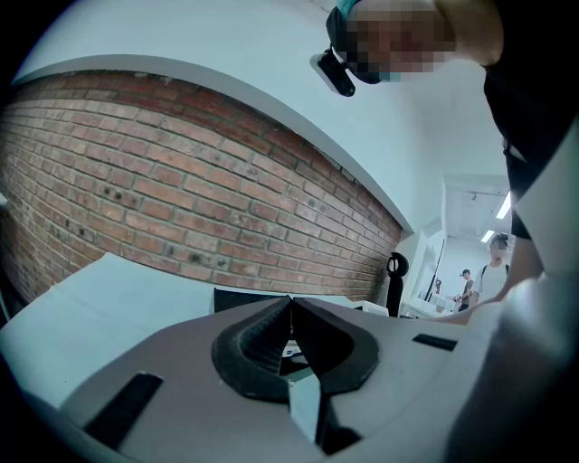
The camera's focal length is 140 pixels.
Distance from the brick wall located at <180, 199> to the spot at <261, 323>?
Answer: 48.4 cm.
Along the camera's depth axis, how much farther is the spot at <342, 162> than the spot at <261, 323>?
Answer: 49.7 cm.
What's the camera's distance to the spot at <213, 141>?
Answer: 38.8 cm.
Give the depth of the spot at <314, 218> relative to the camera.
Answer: 62.9 cm.
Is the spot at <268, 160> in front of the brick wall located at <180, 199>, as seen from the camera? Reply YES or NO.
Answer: NO.
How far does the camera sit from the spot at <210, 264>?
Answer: 44.6 cm.
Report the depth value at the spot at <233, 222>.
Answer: 46.7 cm.
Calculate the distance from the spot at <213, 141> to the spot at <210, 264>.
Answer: 43.8 cm.
